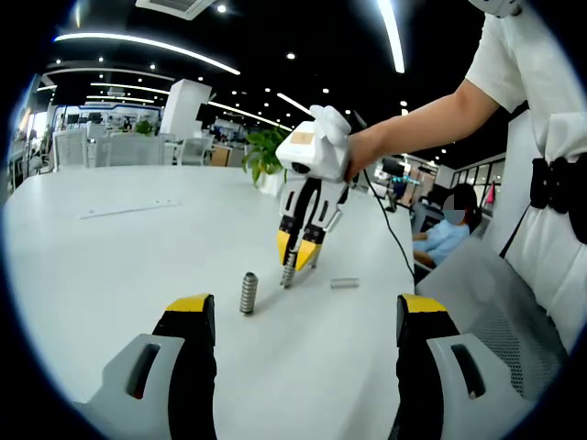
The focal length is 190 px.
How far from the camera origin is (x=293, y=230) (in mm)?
262

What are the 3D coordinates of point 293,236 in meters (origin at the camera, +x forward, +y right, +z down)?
(0.263, -0.010, 0.029)

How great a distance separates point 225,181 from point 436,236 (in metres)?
1.191

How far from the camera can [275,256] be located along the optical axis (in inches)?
13.75

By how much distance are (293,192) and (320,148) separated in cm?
8.6

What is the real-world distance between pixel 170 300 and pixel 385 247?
21.67 inches

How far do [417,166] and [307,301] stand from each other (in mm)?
6544

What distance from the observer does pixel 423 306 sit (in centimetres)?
8.3

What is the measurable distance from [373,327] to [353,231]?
39.8 cm

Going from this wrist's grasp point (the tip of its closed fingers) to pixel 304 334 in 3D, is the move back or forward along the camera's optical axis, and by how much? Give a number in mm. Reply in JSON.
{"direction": "forward", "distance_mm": 80}

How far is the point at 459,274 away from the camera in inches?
9.65

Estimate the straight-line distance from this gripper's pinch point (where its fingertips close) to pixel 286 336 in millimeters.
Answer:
106

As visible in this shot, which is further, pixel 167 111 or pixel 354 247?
pixel 167 111

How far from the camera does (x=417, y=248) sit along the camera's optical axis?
1055 millimetres

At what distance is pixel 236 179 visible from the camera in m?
0.910

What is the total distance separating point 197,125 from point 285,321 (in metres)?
6.031

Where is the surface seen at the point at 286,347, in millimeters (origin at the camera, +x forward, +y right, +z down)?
(170, -16, 141)

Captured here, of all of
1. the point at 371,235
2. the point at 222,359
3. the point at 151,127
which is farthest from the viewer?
the point at 151,127

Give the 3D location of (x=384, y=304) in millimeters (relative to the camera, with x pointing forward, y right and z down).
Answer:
(276, 139, 150)

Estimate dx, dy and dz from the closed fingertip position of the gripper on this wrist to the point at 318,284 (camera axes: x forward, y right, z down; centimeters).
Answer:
(18.2, 2.5, 5.4)

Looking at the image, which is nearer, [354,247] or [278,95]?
[354,247]

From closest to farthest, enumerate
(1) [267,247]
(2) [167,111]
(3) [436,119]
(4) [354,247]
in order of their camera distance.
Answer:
(3) [436,119] < (1) [267,247] < (4) [354,247] < (2) [167,111]

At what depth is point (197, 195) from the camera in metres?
0.543

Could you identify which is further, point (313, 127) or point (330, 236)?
point (330, 236)

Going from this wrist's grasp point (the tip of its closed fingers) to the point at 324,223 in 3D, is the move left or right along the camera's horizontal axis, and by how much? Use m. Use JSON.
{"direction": "right", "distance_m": 0.025}

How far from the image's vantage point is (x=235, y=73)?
3799mm

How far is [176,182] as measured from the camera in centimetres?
61.0
